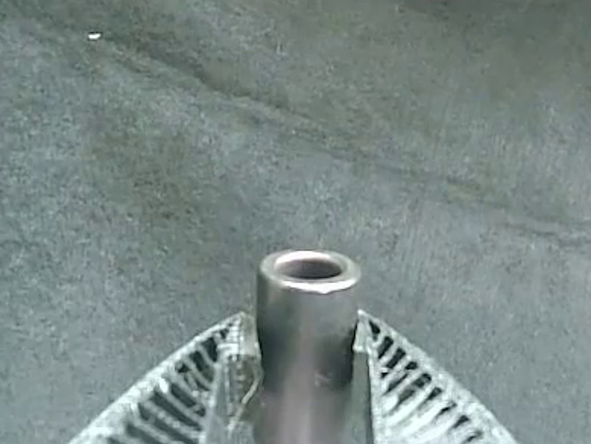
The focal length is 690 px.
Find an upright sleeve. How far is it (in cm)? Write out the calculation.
Pixel: (307, 376)
Opposite edges: (261, 353), (353, 359)
Apparent size = sqrt((353 - 261)**2 + (359 - 353)**2) = 92 px
Real size ~ 1.6 cm
Depth = focal length * real size / apparent size = 690 * 1.6 / 92 = 12.0 cm
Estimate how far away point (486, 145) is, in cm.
28.0
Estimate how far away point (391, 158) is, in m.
0.27
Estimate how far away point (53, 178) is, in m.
0.23
